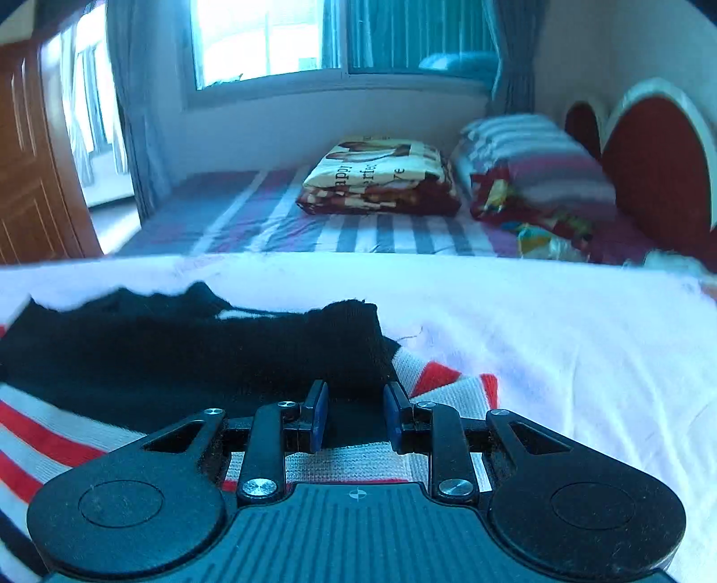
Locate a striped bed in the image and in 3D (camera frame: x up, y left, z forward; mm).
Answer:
[269, 220], at (289, 282, 1011)

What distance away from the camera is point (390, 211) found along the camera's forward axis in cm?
97.9

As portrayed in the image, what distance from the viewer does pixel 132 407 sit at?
0.431 ft

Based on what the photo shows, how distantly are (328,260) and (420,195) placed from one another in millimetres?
756

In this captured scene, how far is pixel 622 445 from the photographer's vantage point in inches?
4.95

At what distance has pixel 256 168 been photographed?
1503mm

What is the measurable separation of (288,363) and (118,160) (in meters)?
3.78

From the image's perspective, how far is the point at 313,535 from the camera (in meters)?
0.05

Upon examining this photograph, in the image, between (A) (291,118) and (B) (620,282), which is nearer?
(B) (620,282)

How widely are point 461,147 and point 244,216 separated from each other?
36.78 inches

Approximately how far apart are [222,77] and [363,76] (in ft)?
2.57

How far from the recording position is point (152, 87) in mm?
1177

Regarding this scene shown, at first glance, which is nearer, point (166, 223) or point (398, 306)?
point (398, 306)

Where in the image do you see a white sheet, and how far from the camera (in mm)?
(559, 341), 192 mm

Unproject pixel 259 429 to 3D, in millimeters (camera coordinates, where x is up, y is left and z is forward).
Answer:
(-29, 24, 76)

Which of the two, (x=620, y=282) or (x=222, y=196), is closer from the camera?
(x=620, y=282)

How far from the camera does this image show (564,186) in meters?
0.85

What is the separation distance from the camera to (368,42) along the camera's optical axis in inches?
48.21

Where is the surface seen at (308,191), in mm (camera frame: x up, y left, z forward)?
(374, 155, 989)
